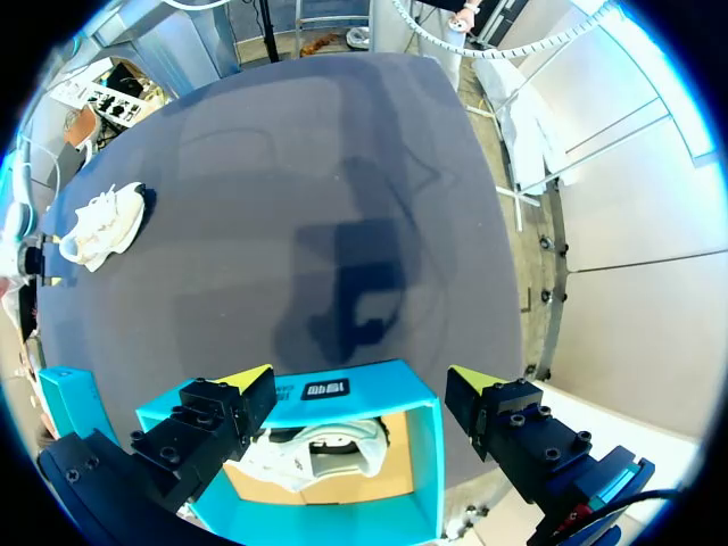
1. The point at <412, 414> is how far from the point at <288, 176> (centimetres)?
Estimated: 40.1 cm.
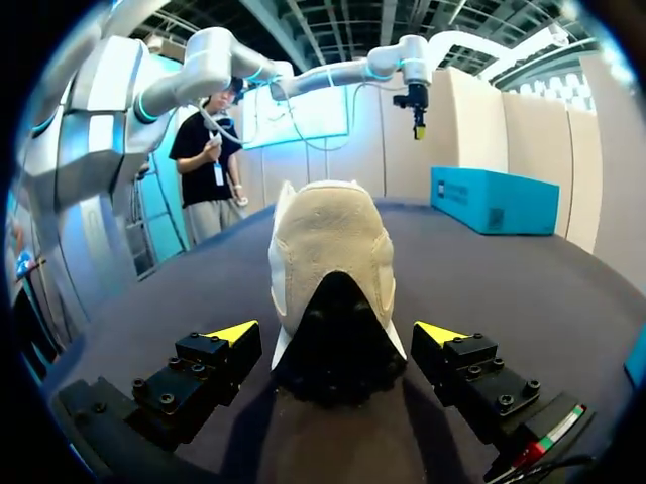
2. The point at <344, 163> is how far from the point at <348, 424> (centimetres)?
Estimated: 201.0 cm.
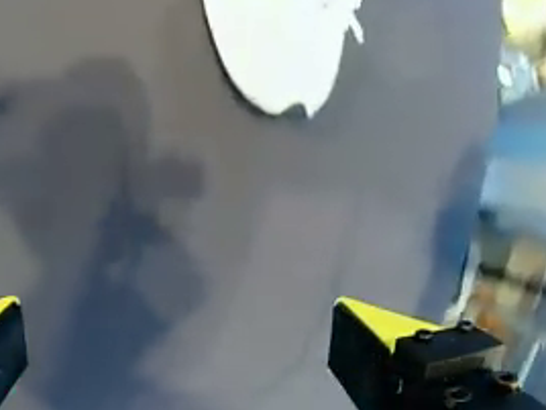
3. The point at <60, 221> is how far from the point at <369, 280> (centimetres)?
Estimated: 29.1 cm.
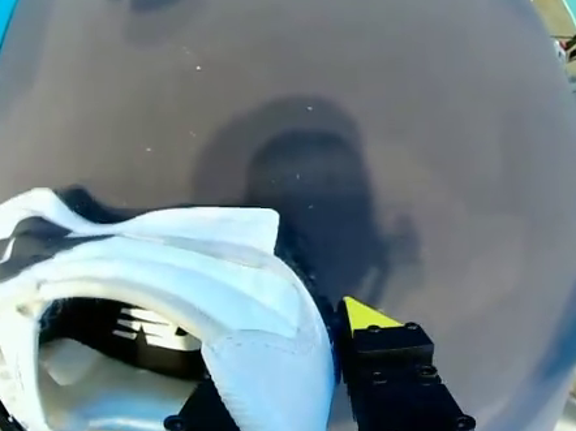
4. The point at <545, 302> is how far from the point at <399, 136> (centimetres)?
Estimated: 19.8 cm.
